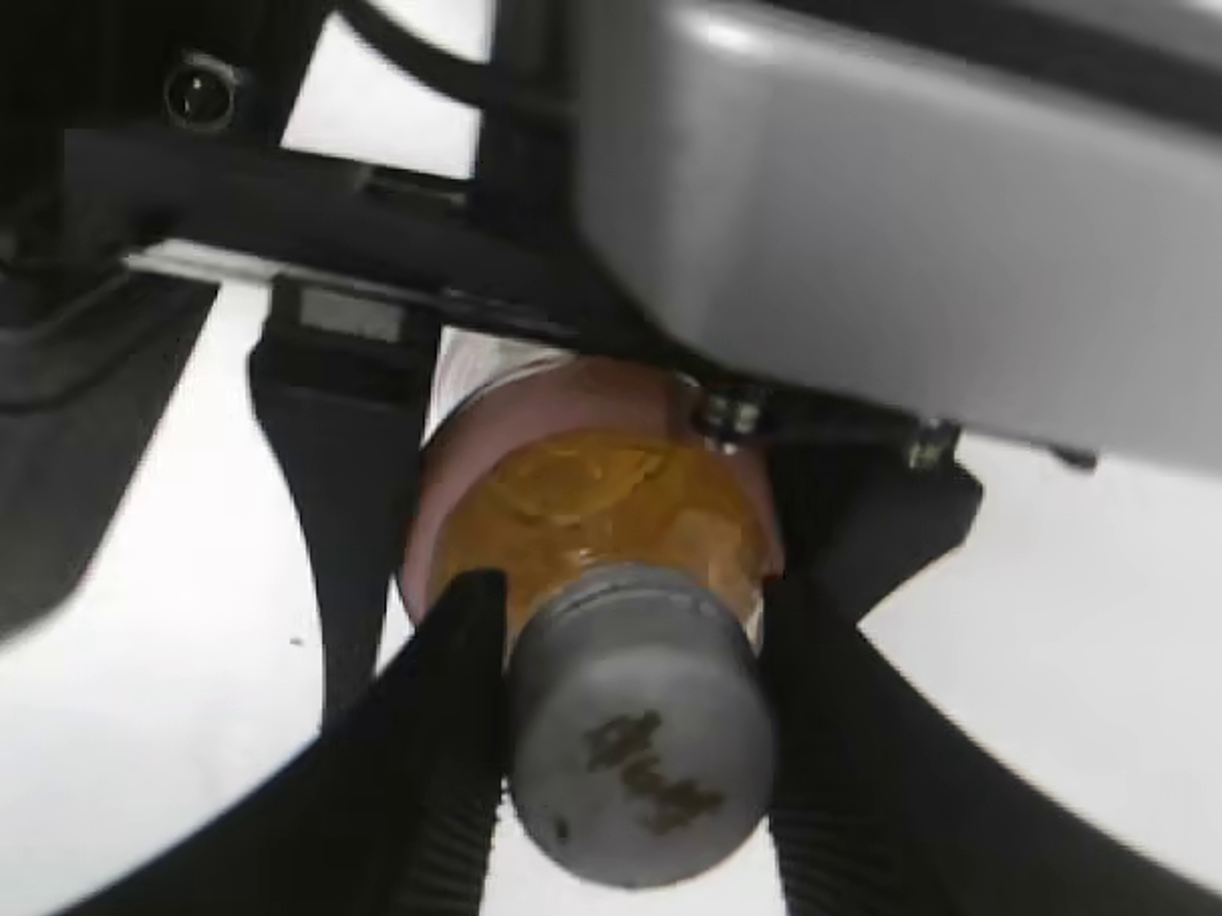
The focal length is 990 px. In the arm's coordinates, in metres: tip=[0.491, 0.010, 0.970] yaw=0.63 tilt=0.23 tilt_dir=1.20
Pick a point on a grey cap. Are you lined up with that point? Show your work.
Grey cap: at (641, 727)
Spot straight below the gripper: (640, 653)
Offset right in the image ≈ -0.005 m
Offset up in the image ≈ 0.004 m
Image right, in the arm's axes = (cos(yaw), sin(yaw)) = (cos(0.63), sin(0.63)) = (0.808, 0.589)
Image up, in the arm's axes = (-sin(yaw), cos(yaw)) = (-0.589, 0.808)
Move = offset right × image right + offset up × image up = -0.005 × (0.808, 0.589) + 0.004 × (-0.589, 0.808) = (-0.006, 0.000) m
Goal = tip + move = (0.491, 0.010) + (-0.006, 0.000) = (0.485, 0.010) m
Length of the move = √((-0.006)² + 0.000²) = 0.006 m
Lined up (within 0.02 m)? 0.006 < 0.02, so yes
